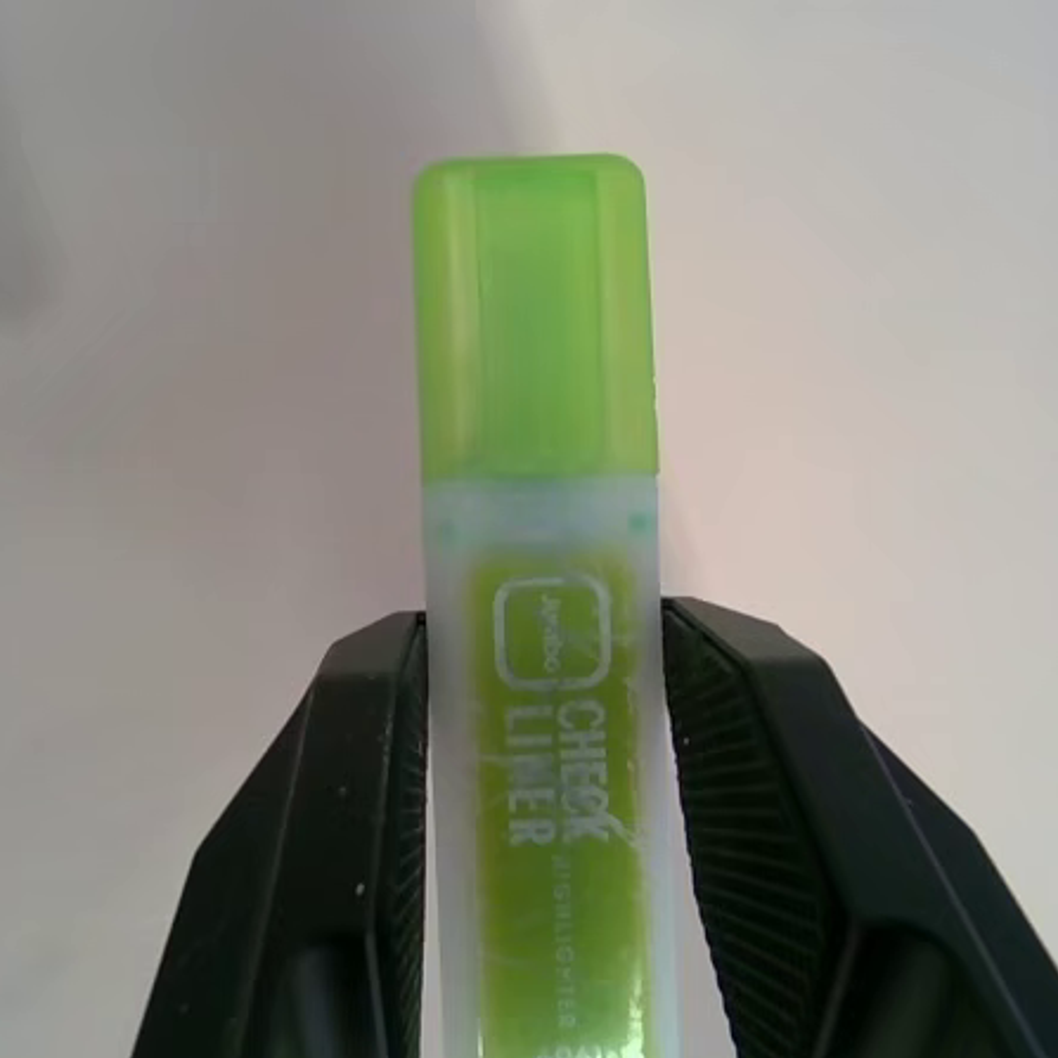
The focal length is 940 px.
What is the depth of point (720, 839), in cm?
7.5
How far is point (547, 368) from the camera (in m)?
0.088
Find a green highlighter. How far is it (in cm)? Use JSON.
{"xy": [531, 254], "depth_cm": 8.8}
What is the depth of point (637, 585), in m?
0.091
